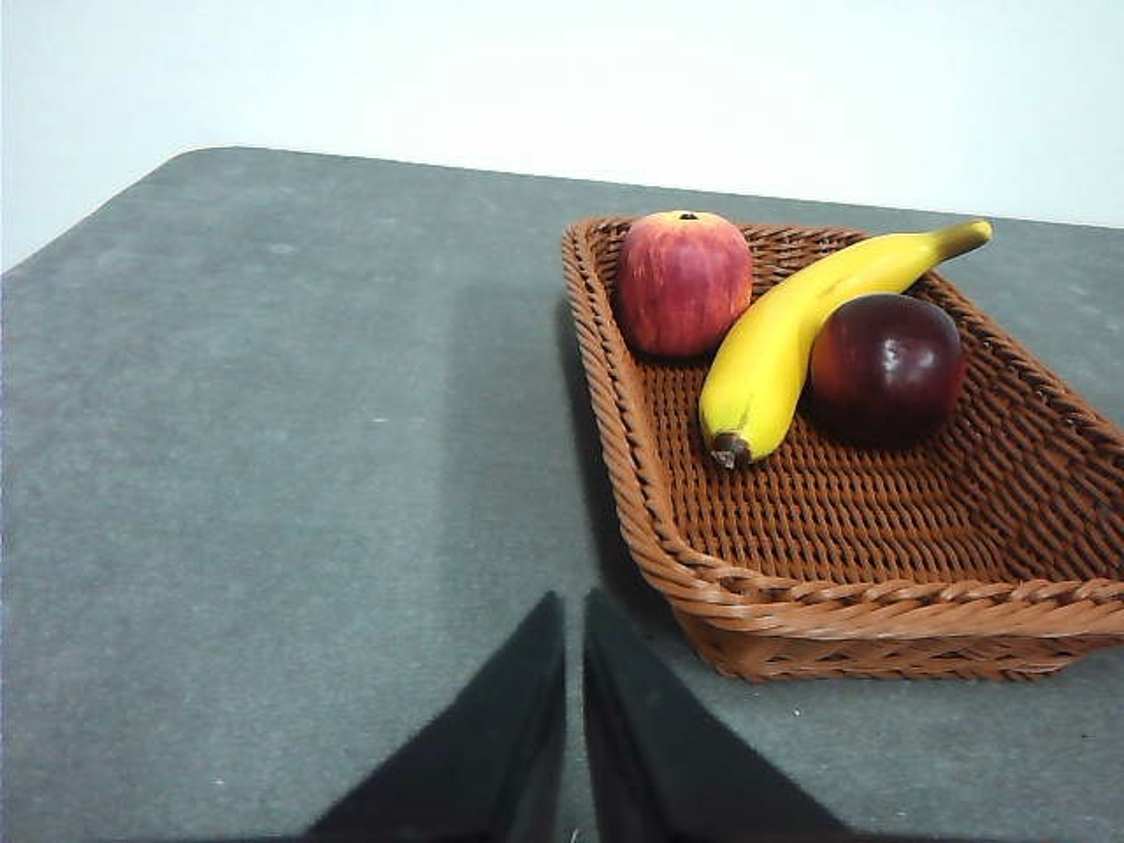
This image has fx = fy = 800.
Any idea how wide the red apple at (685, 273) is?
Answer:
Best guess: 6.5 centimetres.
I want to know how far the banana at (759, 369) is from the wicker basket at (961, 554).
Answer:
Around 10.6 centimetres, point to point.
